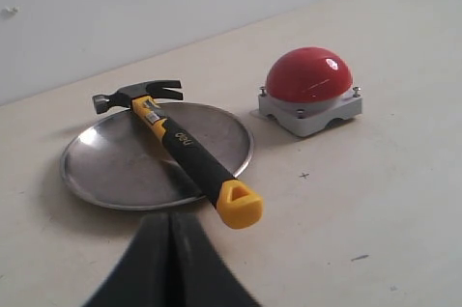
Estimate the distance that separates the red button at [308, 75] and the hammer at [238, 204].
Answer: 20.9 cm
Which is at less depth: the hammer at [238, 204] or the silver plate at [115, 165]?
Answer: the hammer
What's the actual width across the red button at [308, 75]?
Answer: 8.7 cm
